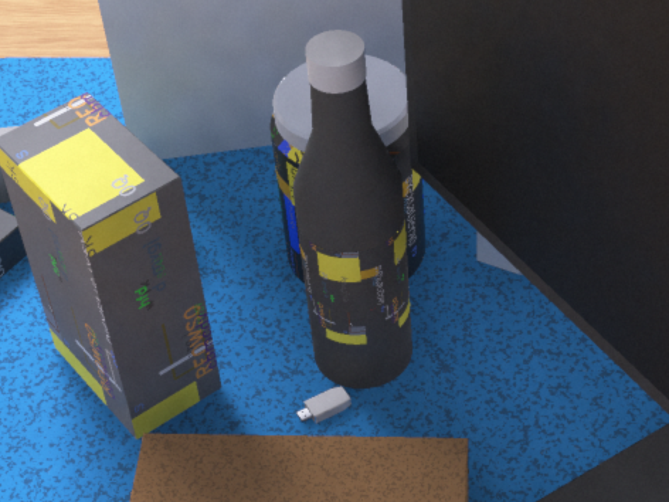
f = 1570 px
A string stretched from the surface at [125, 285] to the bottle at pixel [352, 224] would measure 0.13 m.
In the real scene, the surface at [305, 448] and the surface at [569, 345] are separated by 0.18 m, point to point.
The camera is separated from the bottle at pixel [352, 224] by 0.84 m.
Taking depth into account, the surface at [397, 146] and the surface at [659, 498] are 0.25 m apart.
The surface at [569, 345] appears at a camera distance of 0.95 m.
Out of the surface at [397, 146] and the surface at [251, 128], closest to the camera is the surface at [397, 146].
